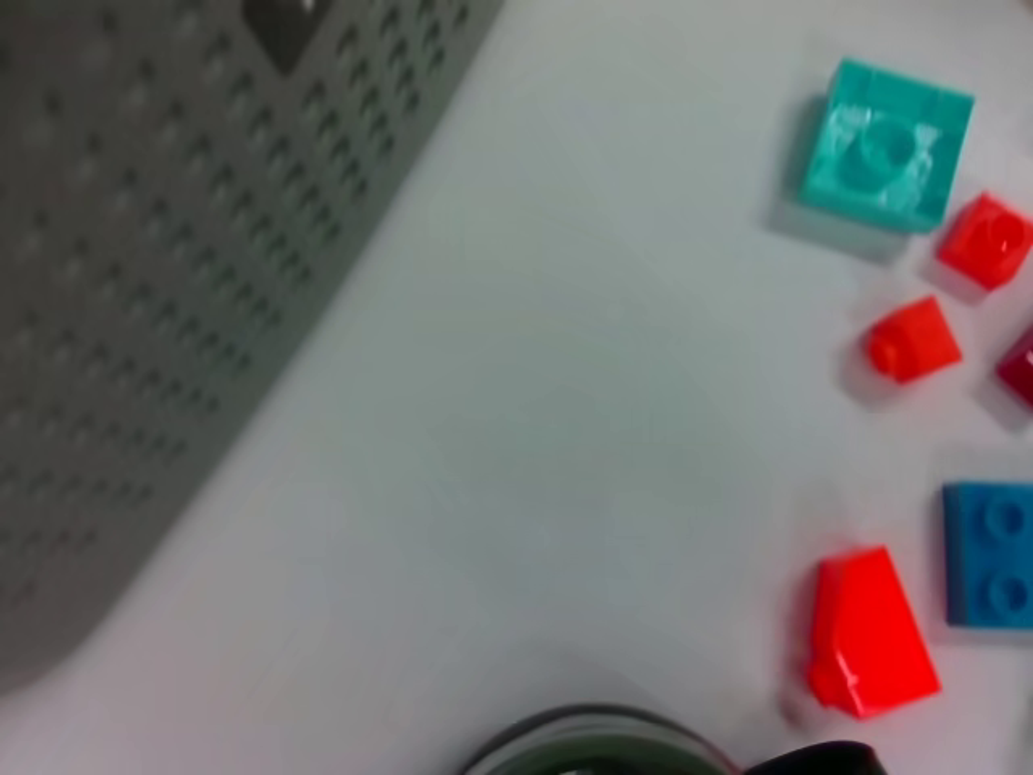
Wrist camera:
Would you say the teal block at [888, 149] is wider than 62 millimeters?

No

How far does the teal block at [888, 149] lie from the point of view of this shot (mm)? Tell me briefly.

Roughly 229 millimeters.

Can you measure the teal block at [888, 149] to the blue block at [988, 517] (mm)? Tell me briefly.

The distance is about 86 millimeters.

